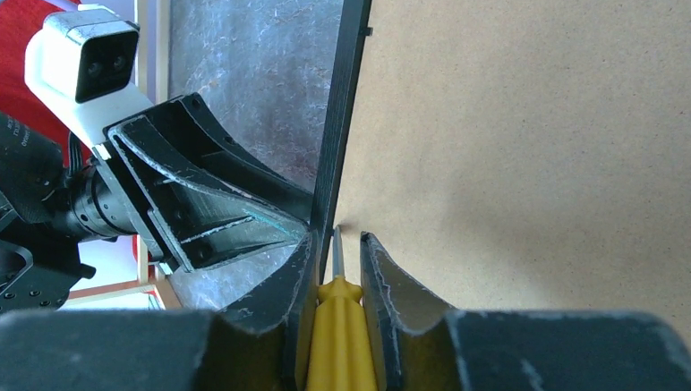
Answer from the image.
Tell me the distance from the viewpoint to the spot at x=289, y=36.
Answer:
The depth of the spot at x=289, y=36 is 298 mm.
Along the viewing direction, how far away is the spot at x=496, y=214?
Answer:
The distance between the lens and the spot at x=496, y=214 is 150 mm.
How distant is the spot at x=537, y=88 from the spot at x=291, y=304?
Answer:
The 3D distance between the spot at x=291, y=304 and the spot at x=537, y=88 comes to 113 mm.
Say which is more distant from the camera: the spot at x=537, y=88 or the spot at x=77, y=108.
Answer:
As for the spot at x=537, y=88 and the spot at x=77, y=108, the farther away is the spot at x=77, y=108.
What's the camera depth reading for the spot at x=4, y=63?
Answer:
From the lens, the spot at x=4, y=63 is about 390 mm away.
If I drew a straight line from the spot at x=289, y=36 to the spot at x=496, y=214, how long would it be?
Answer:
The distance separating the spot at x=289, y=36 and the spot at x=496, y=214 is roughly 221 mm.
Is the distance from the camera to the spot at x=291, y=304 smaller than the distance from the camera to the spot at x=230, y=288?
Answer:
Yes
